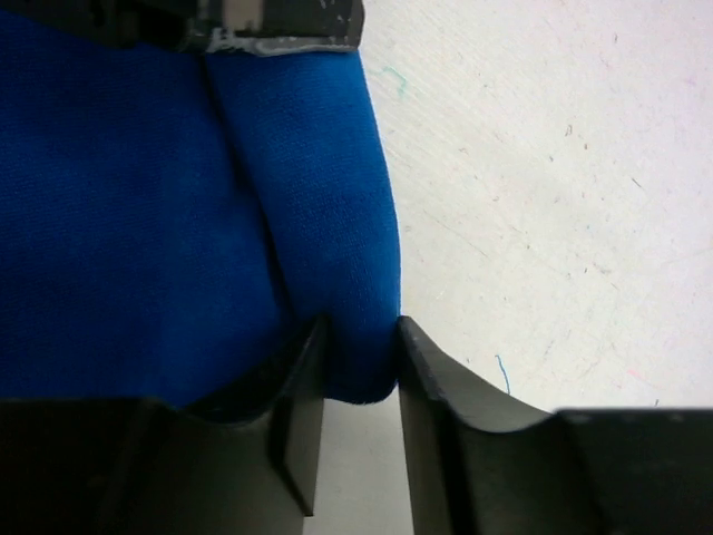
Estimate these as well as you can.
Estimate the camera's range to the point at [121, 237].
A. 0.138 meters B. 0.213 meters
A
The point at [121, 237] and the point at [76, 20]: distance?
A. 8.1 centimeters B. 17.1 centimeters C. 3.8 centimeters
A
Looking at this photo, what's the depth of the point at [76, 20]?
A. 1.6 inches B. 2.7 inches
B
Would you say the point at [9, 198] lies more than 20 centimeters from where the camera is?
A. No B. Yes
A
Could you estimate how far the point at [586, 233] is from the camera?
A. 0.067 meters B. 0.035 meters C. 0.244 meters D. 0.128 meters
C
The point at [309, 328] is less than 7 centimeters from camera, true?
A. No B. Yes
A
